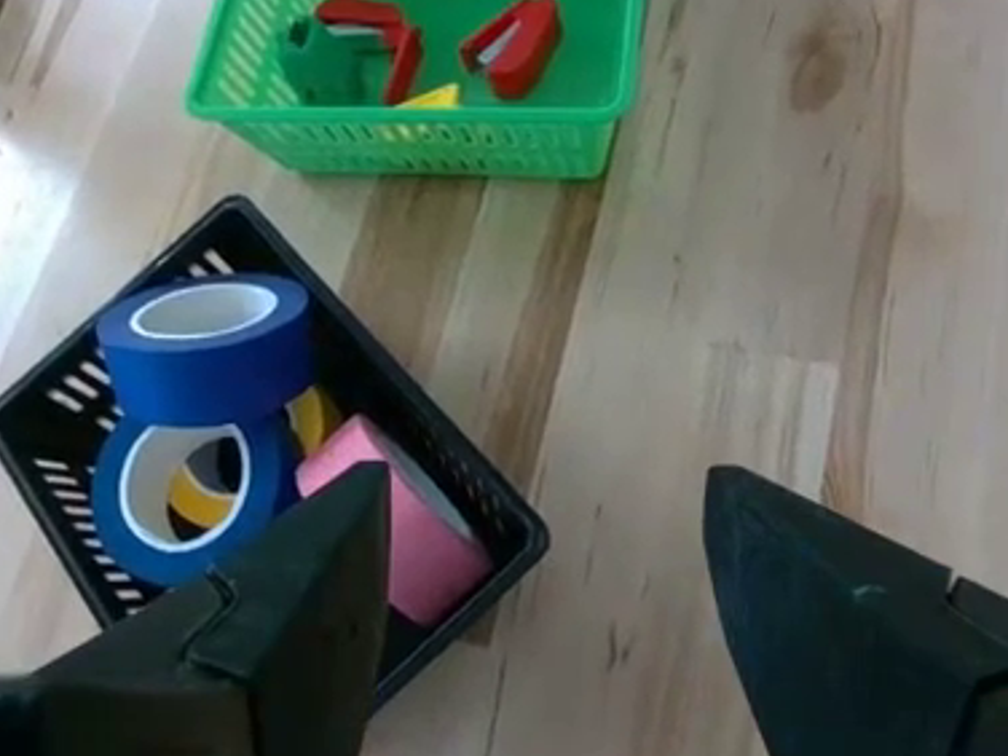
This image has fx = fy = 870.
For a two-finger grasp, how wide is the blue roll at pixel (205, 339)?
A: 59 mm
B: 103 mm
A: 59 mm
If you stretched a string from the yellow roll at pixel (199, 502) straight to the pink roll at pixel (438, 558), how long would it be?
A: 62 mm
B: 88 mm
B: 88 mm
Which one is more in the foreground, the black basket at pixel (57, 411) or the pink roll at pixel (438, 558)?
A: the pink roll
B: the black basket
A: the pink roll
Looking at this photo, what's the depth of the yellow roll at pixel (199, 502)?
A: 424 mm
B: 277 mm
B: 277 mm
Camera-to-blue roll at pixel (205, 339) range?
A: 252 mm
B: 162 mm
A: 252 mm
